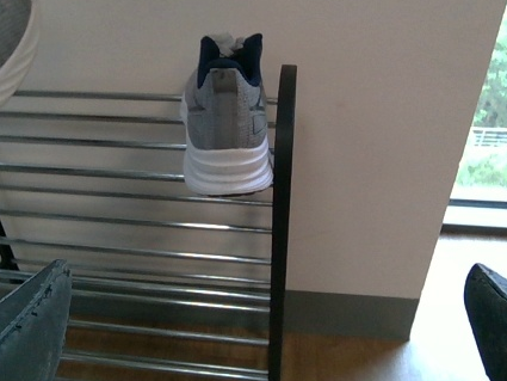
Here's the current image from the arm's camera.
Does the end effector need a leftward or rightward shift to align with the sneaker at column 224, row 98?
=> Left
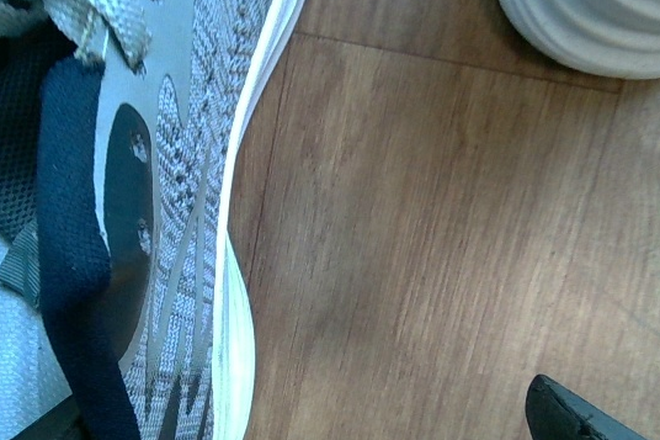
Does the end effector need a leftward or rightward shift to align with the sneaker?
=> Left
